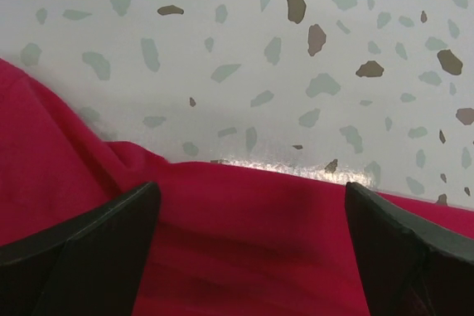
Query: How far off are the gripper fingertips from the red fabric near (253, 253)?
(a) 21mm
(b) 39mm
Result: b
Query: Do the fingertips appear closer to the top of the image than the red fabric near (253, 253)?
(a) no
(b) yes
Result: b
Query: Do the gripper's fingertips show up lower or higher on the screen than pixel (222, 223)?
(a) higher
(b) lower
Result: a
